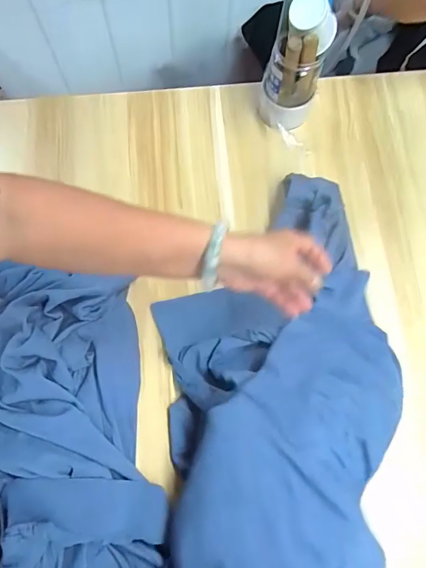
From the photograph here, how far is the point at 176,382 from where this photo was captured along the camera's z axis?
0.513 meters

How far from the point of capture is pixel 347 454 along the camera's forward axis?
41.7 cm

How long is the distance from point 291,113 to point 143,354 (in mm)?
425

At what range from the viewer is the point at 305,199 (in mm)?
559

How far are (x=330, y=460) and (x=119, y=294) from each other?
33.0 cm

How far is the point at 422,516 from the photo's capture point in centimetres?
60.2

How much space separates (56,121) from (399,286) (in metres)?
0.654

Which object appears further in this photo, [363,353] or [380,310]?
[380,310]

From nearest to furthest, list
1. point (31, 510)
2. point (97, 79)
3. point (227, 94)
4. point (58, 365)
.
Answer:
point (31, 510)
point (58, 365)
point (227, 94)
point (97, 79)

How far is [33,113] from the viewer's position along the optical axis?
0.654 meters

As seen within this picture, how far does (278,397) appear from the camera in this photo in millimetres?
433

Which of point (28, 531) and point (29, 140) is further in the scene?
point (29, 140)

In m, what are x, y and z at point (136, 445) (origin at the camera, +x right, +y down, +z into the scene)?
(-0.099, 0.209, 0.482)

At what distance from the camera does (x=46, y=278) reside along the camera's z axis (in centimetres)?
50.6

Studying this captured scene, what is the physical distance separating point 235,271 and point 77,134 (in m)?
0.465

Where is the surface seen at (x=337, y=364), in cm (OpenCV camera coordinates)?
(14.5, 9.6, 45.9)

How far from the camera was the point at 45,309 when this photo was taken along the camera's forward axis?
0.466 metres

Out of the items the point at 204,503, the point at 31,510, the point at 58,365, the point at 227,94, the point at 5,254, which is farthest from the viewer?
the point at 227,94

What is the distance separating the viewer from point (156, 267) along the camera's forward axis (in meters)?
0.372

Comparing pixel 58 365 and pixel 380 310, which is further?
pixel 380 310

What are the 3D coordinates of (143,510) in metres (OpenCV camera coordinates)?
(-0.081, 0.263, 0.429)

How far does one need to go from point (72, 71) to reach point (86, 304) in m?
0.770

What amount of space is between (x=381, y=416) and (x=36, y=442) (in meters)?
0.392
